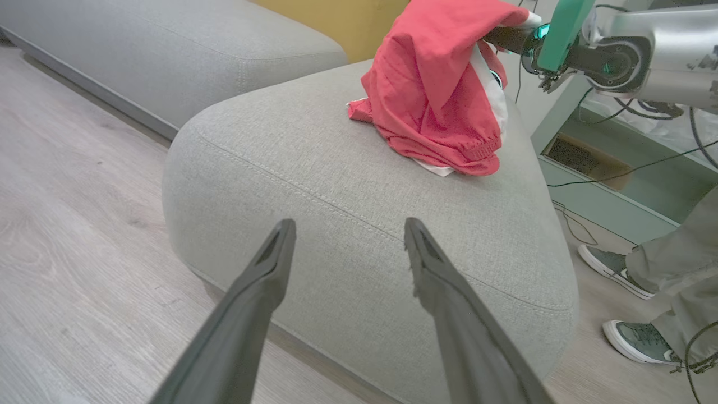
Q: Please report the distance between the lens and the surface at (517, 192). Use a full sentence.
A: In camera coordinates, the surface at (517, 192) has a depth of 39.2 cm.
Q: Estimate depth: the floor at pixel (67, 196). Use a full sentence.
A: From the lens, the floor at pixel (67, 196) is about 56.9 cm away.
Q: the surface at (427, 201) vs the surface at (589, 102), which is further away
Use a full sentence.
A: Out of the surface at (427, 201) and the surface at (589, 102), the one further from the camera is the surface at (589, 102).
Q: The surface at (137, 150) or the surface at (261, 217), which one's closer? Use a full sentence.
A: The nearer to the camera, of the surface at (261, 217) and the surface at (137, 150), is the surface at (261, 217).
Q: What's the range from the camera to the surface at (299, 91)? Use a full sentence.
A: The range from the camera to the surface at (299, 91) is 46.3 cm.
